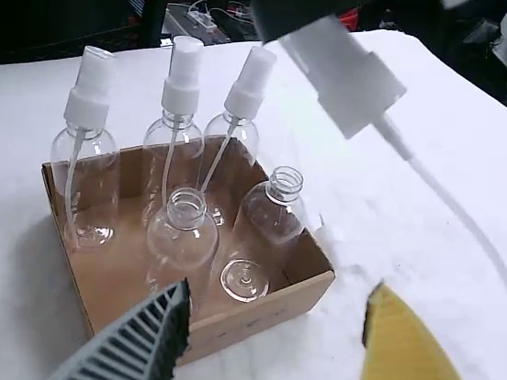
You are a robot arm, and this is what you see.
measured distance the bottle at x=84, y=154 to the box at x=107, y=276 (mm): 100
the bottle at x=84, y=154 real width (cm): 4.0
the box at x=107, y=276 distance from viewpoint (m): 0.312
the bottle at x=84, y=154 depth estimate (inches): 10.2
